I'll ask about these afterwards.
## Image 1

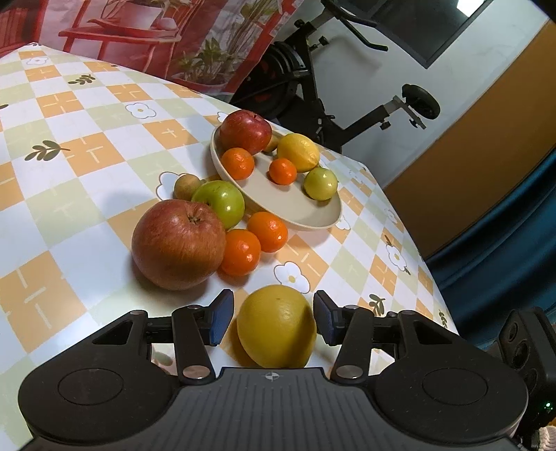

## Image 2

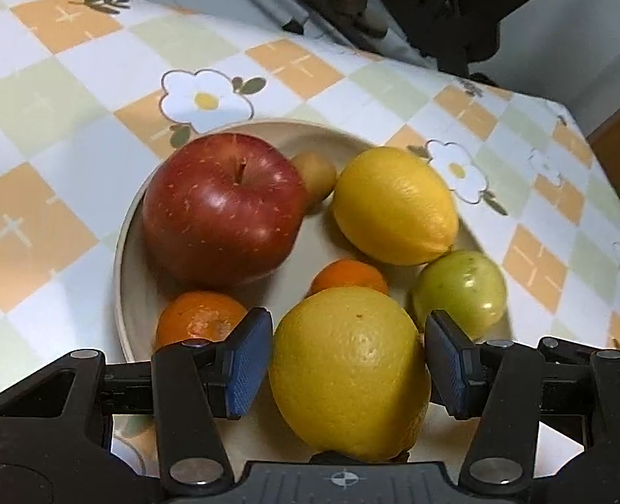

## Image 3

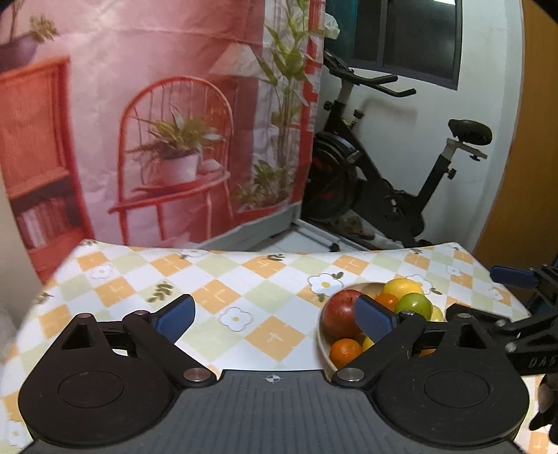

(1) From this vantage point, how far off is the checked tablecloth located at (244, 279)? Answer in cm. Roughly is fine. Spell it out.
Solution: Thirty-nine centimetres
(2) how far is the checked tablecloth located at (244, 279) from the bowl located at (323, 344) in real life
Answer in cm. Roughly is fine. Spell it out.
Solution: Seventeen centimetres
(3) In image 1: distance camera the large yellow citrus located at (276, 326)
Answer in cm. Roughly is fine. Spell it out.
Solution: Fourteen centimetres
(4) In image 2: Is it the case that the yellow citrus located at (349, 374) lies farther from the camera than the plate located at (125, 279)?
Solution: No
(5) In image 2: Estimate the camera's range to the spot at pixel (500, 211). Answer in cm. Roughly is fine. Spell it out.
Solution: Thirty-four centimetres
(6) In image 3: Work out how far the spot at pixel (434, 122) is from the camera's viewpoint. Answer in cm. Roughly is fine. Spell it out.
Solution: One hundred seven centimetres
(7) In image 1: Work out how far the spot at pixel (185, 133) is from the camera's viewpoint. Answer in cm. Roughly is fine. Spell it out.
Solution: Twenty-nine centimetres
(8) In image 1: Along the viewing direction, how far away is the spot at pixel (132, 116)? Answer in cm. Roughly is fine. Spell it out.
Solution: Twenty-six centimetres
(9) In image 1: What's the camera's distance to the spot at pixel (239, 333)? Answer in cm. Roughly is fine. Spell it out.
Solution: Fifteen centimetres
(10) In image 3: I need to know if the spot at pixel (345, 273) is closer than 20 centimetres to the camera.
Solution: No
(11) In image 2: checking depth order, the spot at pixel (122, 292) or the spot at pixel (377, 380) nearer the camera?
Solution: The spot at pixel (377, 380)
